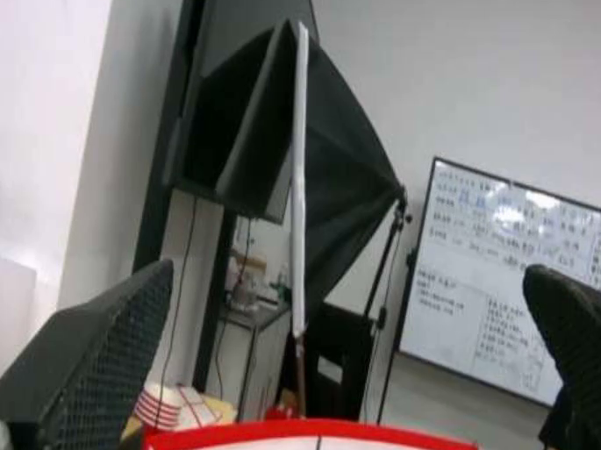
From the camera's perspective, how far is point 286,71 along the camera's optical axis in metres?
1.29

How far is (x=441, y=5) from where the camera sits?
2.58 metres

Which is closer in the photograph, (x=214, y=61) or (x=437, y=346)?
(x=214, y=61)

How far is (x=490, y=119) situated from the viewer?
8.213ft

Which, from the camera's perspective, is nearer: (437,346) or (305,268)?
(305,268)

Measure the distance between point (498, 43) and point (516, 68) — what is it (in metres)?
0.15

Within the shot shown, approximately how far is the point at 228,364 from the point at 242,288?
9.85 inches

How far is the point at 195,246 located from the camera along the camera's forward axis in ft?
4.05

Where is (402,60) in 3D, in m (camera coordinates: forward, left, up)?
(2.604, -0.621, 0.746)

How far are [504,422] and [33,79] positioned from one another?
2.68 meters

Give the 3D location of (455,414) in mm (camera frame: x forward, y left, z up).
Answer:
(2565, -965, -883)

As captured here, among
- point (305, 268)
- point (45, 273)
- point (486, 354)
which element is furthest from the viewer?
point (486, 354)

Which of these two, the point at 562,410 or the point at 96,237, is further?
the point at 562,410

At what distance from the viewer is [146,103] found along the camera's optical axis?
955 millimetres

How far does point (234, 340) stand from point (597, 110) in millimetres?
2250

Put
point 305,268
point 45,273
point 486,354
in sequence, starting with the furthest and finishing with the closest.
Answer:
point 486,354 → point 305,268 → point 45,273

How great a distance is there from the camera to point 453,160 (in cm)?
252.4

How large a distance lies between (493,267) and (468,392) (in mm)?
659

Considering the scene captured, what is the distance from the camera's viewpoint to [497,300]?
2.27 m

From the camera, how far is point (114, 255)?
36.11 inches

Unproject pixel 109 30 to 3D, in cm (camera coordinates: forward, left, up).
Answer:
(80.6, 35.2, 26.8)

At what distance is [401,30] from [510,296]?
1.33 metres

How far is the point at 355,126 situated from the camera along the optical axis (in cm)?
134.5
